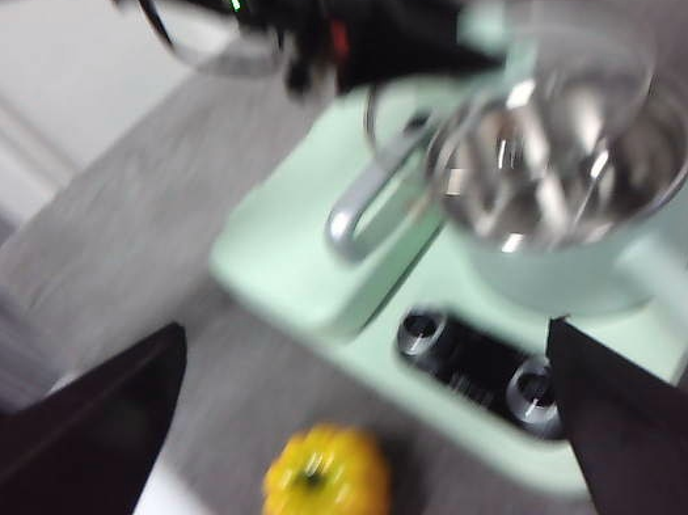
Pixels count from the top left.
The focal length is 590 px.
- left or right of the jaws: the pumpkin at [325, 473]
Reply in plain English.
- Measured against the claw, the pumpkin at [325, 473] lies left.
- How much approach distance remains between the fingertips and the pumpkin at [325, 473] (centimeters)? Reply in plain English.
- The approach-axis offset between the TCP and the pumpkin at [325, 473] is 18.3 cm.
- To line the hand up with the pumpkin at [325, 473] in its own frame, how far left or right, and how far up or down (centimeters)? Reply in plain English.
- Aligning the claw with the pumpkin at [325, 473] in the gripper's own frame takes 2.6 cm left and 22.6 cm down.
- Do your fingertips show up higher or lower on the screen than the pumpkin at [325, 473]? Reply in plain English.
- The fingertips are higher in the picture.
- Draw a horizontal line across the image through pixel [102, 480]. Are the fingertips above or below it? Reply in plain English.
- The fingertips appear above pixel [102, 480] in the image.
